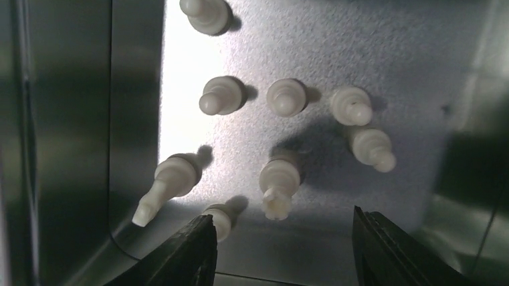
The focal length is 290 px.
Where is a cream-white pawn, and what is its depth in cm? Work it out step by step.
Pixel: (369, 140)
Opposite edges: (353, 153), (390, 143)
Span in the image = sqrt((390 - 353)^2 + (153 - 143)^2) = 38 px
True span ≈ 1.6 cm
Distance from the camera = focal length * true span / span in the image = 290 * 1.6 / 38 = 12.2 cm
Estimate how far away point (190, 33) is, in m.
0.117
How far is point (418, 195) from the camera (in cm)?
13.1
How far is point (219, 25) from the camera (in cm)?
11.1
